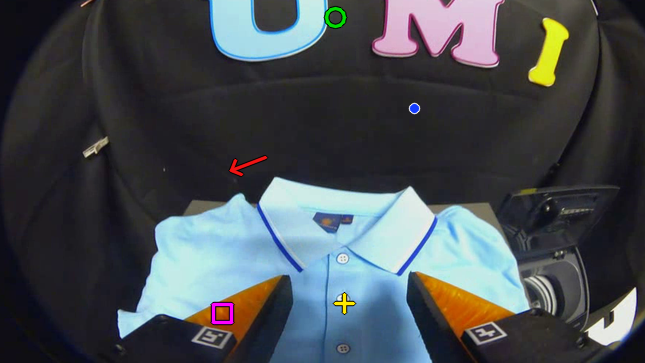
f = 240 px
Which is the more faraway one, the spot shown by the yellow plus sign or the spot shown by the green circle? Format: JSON {"value": "spot shown by the green circle"}
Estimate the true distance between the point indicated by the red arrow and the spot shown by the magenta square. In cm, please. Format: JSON {"value_cm": 71.5}
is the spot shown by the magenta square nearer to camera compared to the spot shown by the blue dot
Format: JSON {"value": true}
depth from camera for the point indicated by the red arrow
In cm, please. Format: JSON {"value_cm": 75.6}
